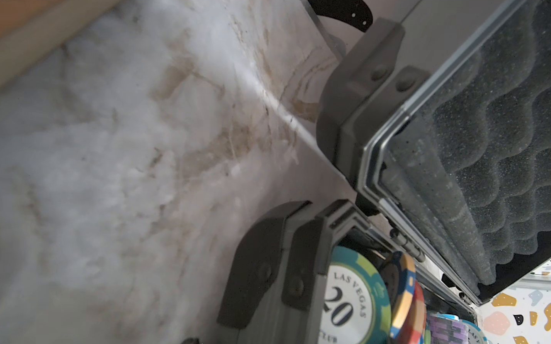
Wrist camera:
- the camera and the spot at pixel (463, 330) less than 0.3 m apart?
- yes
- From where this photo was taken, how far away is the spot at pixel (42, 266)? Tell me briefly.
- Looks like 0.070 m.
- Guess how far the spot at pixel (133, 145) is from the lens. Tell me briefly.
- Close to 0.090 m.
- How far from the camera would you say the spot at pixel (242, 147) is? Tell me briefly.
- Looks like 0.123 m.
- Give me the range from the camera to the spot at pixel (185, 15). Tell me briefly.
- I'd say 0.110 m.
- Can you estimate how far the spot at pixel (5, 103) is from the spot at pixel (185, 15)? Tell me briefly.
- Straight line: 0.065 m.
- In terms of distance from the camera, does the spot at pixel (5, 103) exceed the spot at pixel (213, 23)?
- no
